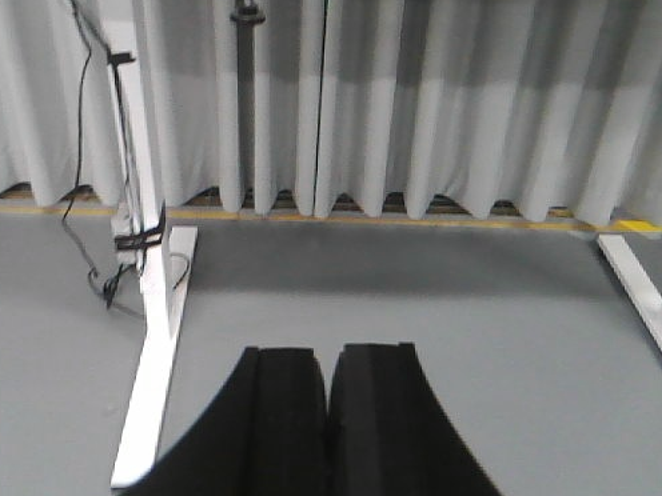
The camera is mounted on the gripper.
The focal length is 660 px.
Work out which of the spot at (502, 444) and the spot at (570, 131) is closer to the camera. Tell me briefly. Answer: The closer one is the spot at (502, 444).
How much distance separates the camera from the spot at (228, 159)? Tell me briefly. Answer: Somewhere near 154 centimetres.
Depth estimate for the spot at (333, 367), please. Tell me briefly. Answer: Its depth is about 126 centimetres.
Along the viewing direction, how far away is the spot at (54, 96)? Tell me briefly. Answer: Roughly 149 centimetres.
